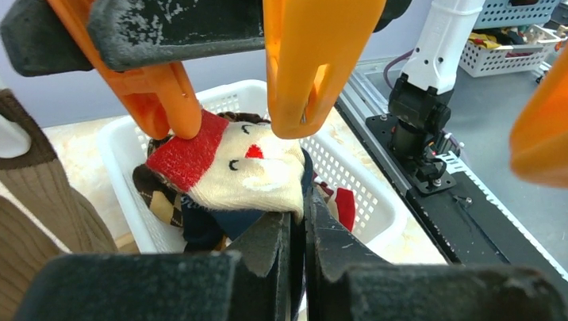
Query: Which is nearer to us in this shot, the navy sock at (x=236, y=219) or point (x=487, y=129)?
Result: The navy sock at (x=236, y=219)
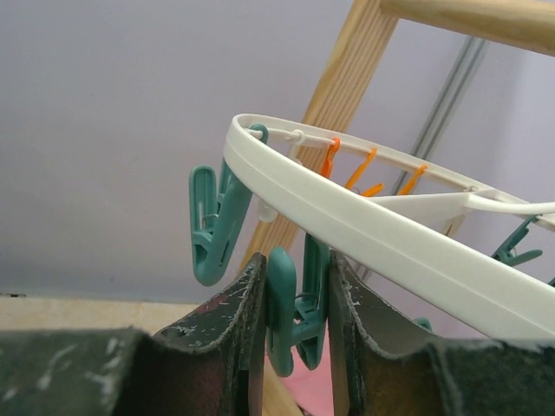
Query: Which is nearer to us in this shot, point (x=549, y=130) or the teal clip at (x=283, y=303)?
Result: The teal clip at (x=283, y=303)
